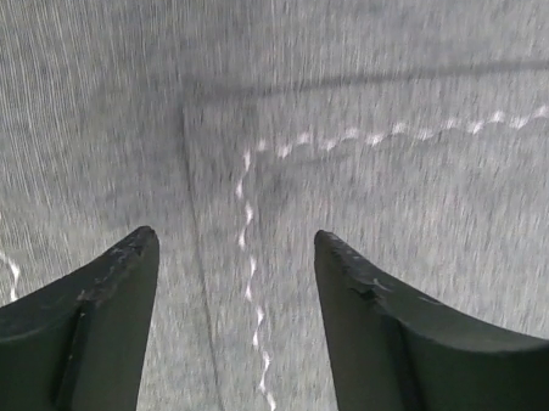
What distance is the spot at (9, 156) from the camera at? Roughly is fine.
That's 16 cm.
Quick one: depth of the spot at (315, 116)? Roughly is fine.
Roughly 18 cm from the viewpoint.
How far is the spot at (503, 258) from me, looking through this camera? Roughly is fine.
Close to 22 cm.
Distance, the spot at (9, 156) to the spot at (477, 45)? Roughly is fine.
18 cm or so.
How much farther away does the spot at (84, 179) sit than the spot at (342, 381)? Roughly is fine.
It's 5 cm farther away.
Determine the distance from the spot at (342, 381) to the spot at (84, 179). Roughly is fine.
Around 11 cm.
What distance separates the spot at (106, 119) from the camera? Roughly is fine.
Its depth is about 16 cm.
